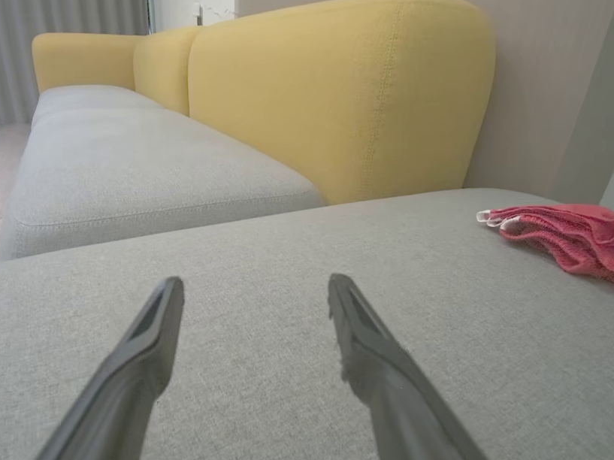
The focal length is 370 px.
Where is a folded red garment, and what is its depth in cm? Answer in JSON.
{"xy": [599, 243], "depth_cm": 31.8}
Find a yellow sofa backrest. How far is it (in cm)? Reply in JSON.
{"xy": [336, 89], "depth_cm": 70.2}
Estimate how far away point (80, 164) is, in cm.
68.8
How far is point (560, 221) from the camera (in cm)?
34.9
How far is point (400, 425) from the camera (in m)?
0.06
